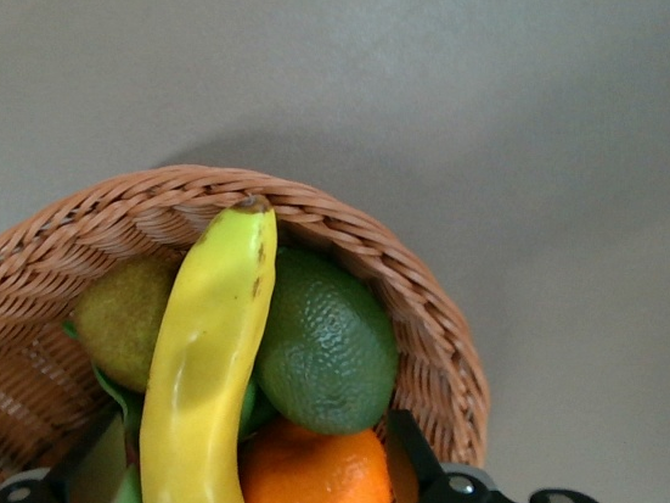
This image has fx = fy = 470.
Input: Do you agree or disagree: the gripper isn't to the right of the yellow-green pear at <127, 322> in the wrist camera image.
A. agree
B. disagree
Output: B
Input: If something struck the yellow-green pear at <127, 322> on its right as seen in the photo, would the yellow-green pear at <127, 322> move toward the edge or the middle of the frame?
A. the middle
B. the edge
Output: B
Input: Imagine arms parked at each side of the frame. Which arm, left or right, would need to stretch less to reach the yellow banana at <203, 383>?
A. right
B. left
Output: B
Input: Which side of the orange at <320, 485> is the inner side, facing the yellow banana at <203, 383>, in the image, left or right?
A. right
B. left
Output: B
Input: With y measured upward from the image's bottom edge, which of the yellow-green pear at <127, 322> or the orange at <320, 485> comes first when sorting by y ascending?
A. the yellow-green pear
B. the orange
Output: B
